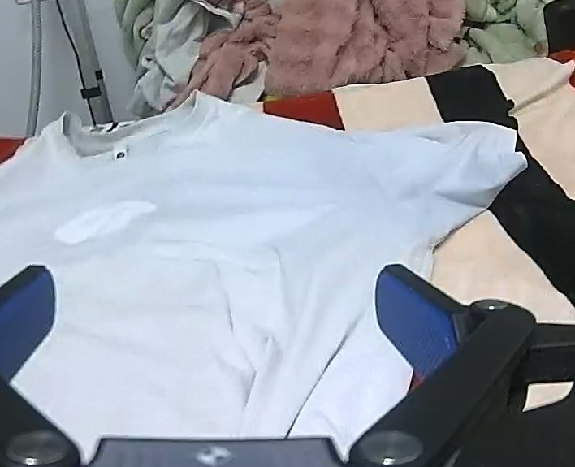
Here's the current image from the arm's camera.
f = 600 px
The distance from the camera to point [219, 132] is 68.4 cm.
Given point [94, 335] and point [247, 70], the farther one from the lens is point [247, 70].
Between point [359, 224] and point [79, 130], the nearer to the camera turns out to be point [359, 224].
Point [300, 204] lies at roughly 54.2 cm from the camera.
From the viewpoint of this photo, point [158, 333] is 39.5 cm away.
